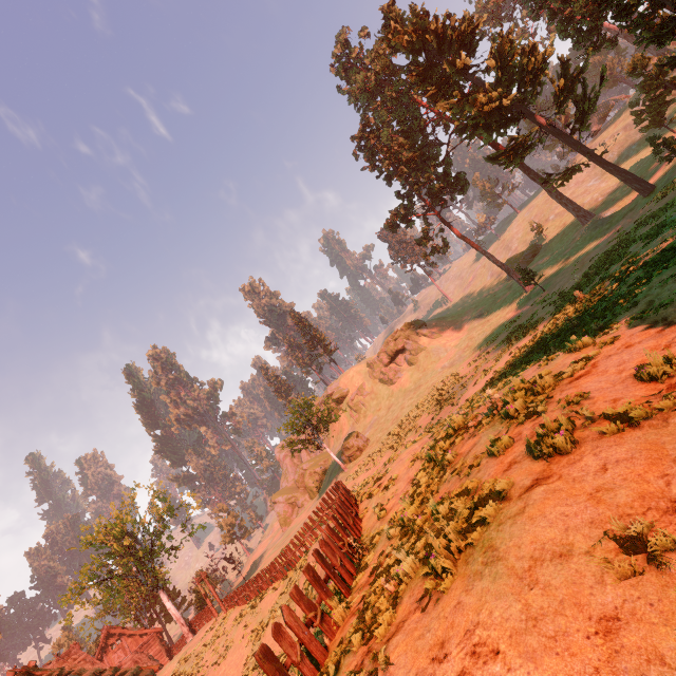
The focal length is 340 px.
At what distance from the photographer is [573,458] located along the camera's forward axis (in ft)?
16.9

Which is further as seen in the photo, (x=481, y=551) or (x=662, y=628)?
(x=481, y=551)

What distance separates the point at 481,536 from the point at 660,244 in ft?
60.0

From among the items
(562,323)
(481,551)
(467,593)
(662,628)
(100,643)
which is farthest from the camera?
(100,643)

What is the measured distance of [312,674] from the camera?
631cm

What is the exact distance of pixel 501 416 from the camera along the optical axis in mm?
8422

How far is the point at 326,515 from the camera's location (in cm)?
2008

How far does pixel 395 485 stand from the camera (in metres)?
12.3

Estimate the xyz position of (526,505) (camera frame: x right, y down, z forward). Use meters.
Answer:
(2.67, 2.37, 4.79)

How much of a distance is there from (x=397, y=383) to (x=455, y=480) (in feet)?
138

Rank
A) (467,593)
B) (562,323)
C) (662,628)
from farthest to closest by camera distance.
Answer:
(562,323)
(467,593)
(662,628)

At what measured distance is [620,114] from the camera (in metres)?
58.5

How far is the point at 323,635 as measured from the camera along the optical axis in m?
7.18

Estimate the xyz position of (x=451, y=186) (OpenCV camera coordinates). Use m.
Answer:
(14.22, -18.99, 42.34)

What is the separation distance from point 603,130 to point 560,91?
47.5 m

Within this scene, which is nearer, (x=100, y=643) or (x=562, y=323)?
(x=562, y=323)

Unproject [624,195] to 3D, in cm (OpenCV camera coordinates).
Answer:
(3065, -1518, 3612)

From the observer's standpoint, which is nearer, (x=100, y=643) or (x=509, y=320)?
(x=509, y=320)

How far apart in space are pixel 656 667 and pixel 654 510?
1672 mm

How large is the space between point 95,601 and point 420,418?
53941mm

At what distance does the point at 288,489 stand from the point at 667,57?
208 ft

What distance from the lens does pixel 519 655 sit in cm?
327

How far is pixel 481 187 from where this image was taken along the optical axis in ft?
256
